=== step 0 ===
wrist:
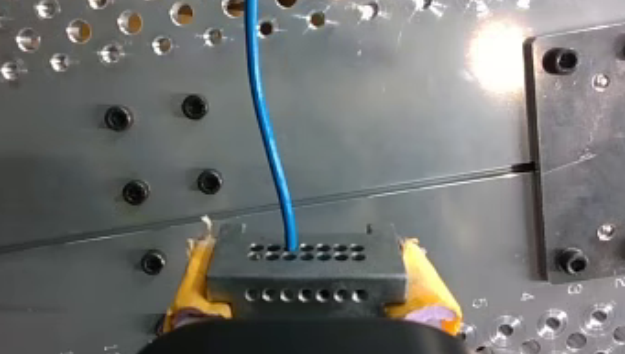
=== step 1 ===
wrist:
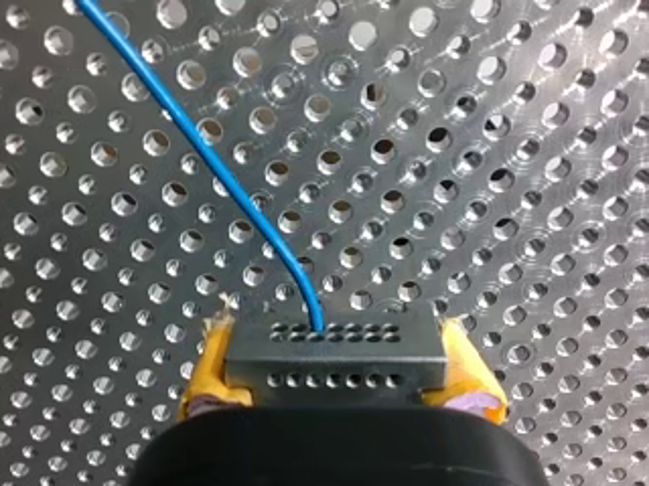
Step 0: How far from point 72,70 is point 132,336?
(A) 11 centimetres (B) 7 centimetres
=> A
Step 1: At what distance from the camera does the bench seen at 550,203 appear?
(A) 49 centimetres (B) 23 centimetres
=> B
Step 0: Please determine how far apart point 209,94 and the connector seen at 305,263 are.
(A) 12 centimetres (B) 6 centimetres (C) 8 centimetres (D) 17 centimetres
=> A
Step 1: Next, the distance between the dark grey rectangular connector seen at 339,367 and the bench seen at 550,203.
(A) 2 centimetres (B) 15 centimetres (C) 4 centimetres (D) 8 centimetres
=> B
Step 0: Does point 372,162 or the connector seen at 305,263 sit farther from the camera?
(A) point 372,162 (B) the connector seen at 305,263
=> A
